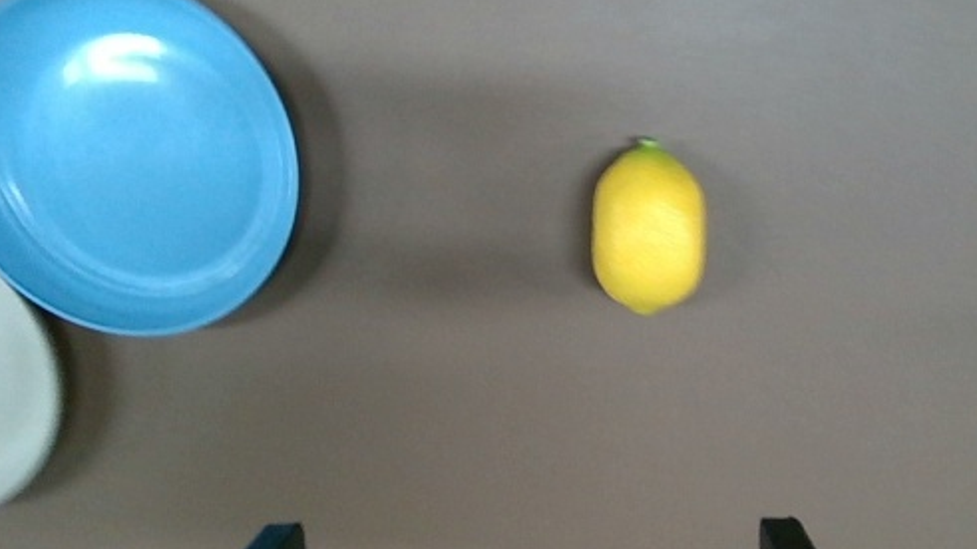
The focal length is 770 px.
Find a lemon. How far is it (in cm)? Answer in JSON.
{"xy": [649, 201], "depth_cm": 38.2}
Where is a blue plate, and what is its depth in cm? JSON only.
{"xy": [124, 158], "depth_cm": 42.9}
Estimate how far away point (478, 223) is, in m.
0.443
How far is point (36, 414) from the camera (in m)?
0.463
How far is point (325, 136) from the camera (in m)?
0.432
